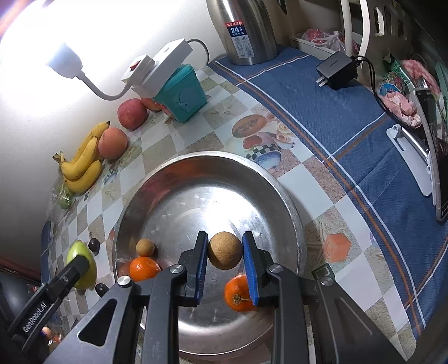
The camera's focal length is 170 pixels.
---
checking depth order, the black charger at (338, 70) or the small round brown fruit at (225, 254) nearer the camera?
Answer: small round brown fruit
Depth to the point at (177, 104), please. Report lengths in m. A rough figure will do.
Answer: 0.25
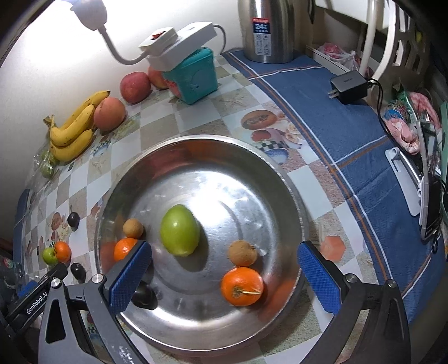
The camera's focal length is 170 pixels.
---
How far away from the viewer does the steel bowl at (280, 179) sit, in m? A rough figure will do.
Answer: 0.16
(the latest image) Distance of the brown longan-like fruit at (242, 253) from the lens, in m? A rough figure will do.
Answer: 0.14
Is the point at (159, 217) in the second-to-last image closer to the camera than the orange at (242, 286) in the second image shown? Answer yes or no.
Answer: No.
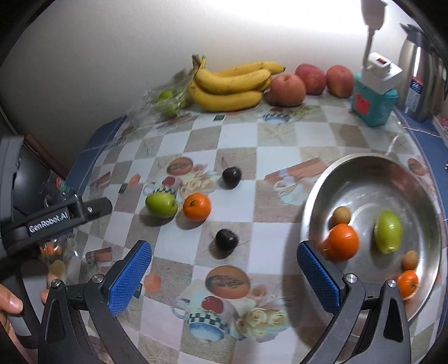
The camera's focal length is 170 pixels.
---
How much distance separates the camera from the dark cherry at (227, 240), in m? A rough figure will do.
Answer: 0.19
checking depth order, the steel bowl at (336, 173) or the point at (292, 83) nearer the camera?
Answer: steel bowl at (336, 173)
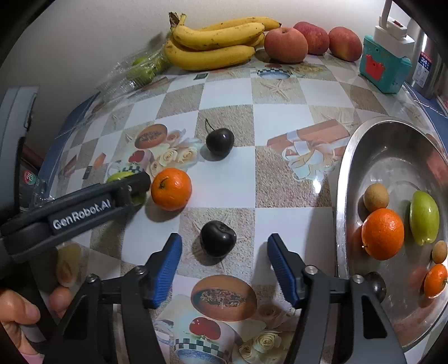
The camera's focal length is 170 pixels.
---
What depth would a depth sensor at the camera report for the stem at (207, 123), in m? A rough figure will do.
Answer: 0.19
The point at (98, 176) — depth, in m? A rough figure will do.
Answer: 0.20
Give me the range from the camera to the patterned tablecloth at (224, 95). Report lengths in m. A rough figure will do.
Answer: 0.20
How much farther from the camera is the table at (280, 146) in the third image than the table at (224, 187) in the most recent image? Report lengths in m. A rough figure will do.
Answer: 0.10
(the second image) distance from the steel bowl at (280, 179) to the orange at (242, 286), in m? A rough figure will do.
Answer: 0.10
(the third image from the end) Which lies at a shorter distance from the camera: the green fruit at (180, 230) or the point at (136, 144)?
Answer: green fruit at (180, 230)
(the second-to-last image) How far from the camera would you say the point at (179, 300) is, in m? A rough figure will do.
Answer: 0.18
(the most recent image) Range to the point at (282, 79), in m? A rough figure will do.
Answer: 0.19
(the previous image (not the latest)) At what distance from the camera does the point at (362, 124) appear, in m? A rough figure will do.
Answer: 0.23
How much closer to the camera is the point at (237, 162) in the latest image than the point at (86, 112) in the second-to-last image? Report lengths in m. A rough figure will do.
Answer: 0.37
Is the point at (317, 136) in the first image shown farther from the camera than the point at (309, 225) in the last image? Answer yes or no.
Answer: Yes.
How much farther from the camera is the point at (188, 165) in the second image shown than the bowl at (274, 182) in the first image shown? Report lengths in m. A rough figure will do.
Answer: 0.05
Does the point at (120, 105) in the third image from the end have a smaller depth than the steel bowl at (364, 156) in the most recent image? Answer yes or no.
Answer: No.
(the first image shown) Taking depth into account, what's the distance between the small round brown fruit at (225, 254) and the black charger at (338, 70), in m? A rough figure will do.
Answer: 0.30
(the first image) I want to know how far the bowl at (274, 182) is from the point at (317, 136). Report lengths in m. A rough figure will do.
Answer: 0.10
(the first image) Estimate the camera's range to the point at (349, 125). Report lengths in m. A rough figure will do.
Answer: 0.18
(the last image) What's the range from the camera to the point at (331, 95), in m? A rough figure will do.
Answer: 0.16
